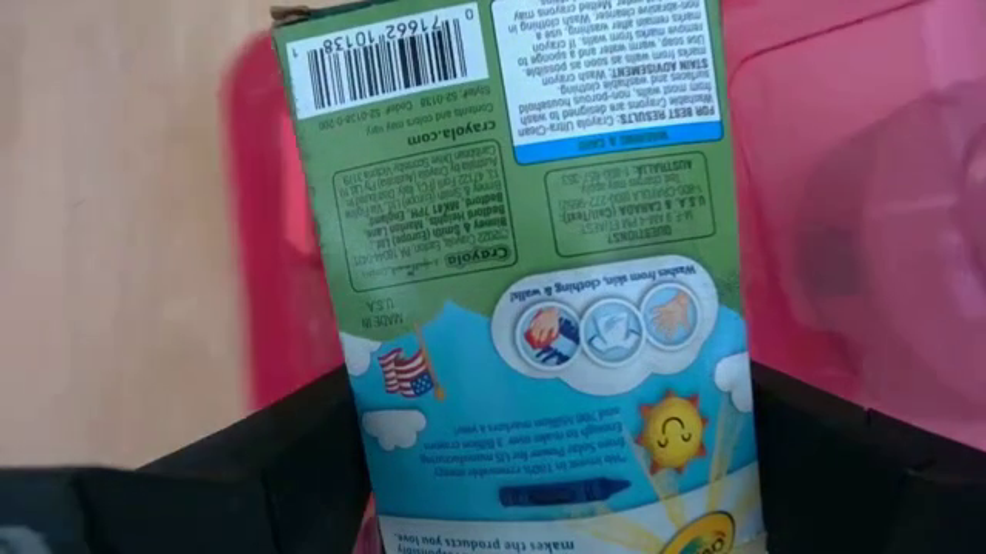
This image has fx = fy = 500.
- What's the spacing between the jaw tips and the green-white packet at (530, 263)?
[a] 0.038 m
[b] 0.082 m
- a
